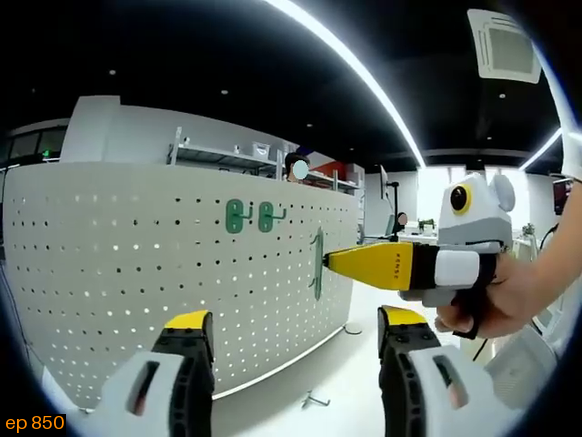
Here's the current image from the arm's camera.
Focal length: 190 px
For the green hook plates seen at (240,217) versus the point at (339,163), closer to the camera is the green hook plates seen at (240,217).
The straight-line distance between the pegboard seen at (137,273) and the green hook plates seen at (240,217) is 153 millimeters.
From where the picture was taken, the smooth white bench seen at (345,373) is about 298 millimeters away.
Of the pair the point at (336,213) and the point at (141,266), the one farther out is the point at (336,213).
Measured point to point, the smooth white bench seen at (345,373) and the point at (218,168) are 2923 millimeters apart.
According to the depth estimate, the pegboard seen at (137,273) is 156 millimeters from the camera.
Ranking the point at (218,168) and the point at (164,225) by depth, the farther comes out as the point at (218,168).
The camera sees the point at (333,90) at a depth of 2225 millimeters.
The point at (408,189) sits 4872 millimeters from the camera.
